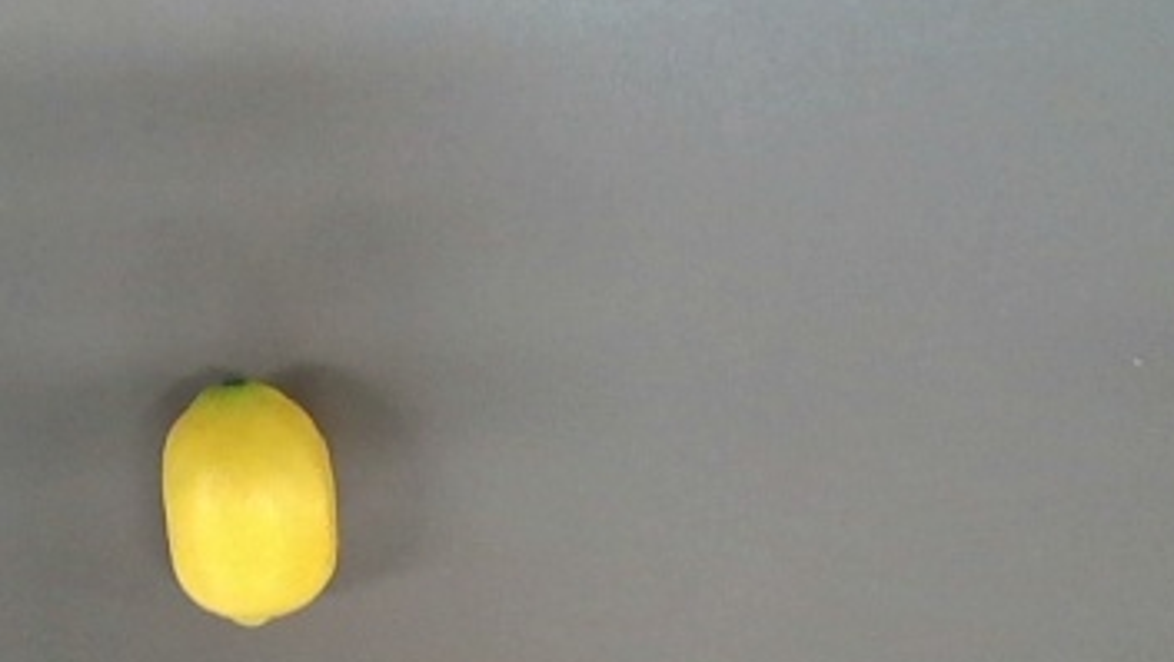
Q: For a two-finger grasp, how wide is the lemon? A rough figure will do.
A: 0.06 m
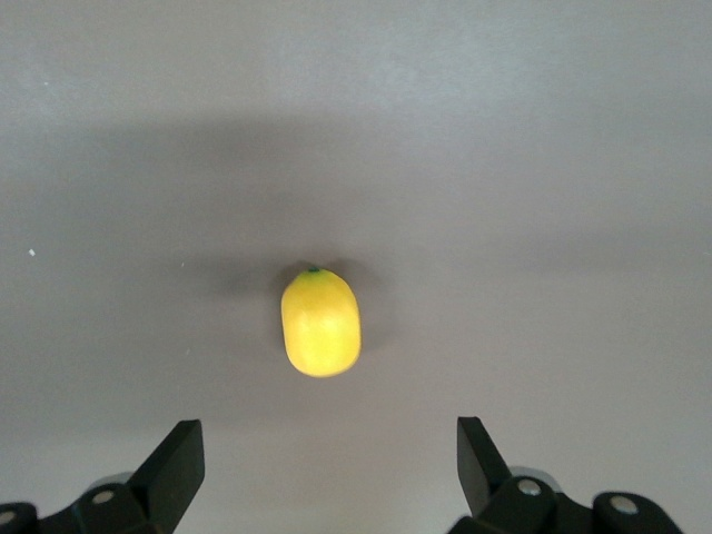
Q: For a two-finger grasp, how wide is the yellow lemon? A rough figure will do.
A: 0.06 m
